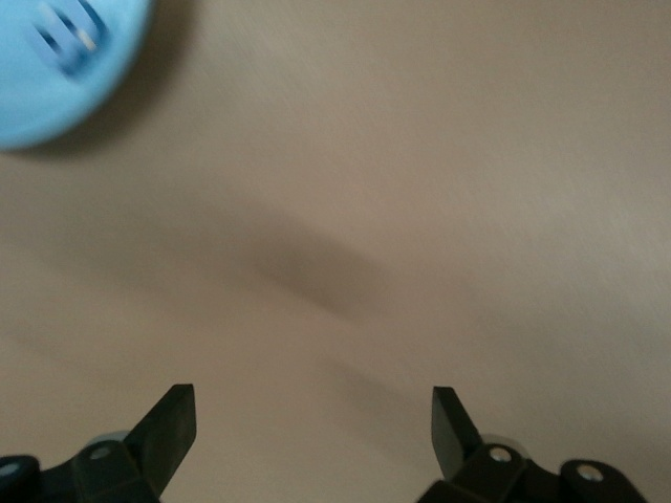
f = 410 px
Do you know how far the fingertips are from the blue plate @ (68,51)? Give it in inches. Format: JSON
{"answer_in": 8.3}
